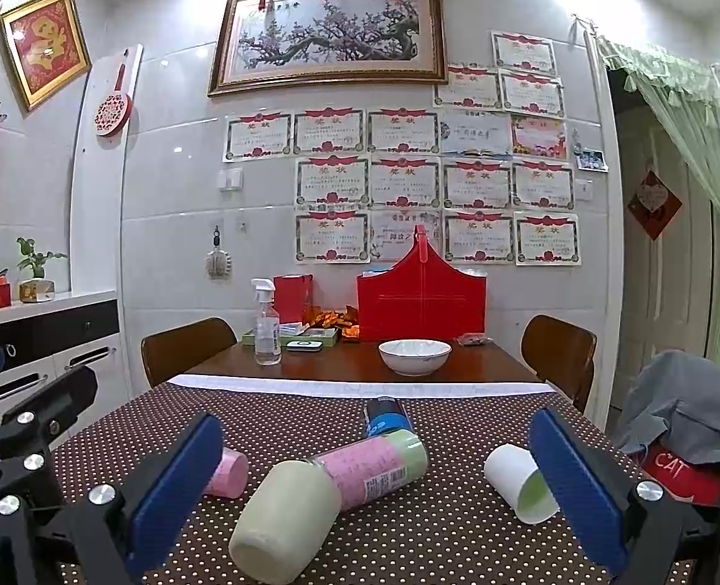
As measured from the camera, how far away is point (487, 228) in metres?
1.351

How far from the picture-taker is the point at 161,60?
1.379m

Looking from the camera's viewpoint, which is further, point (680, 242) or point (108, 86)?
point (680, 242)

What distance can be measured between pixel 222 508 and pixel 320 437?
0.212 meters

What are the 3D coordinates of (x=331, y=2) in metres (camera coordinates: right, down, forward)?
(-0.135, -1.238, 1.297)

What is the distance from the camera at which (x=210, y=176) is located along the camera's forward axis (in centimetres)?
141.3

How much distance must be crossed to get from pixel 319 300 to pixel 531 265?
80.7cm

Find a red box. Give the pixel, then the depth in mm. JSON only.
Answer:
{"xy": [421, 299], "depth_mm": 1186}

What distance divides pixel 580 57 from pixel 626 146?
98.1cm

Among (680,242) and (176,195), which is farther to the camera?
(680,242)

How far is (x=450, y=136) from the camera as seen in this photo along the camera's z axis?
1.332m

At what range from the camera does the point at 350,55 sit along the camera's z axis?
4.327 feet

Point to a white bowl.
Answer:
(415, 356)

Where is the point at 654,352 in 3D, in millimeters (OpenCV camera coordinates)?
(1750, 348, 1778)

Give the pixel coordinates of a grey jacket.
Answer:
(710, 417)

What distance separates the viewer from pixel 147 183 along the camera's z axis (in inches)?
56.53

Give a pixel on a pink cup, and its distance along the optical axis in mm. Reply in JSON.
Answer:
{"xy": [228, 473], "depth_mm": 360}

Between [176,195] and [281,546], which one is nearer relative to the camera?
[281,546]

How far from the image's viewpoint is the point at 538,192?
1323 millimetres

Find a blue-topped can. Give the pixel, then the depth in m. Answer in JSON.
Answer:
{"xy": [387, 414], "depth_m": 0.478}

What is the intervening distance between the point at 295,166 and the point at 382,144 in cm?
33.2

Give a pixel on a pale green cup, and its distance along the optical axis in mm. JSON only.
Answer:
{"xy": [284, 521], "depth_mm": 260}

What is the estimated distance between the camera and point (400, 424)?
1.468 feet
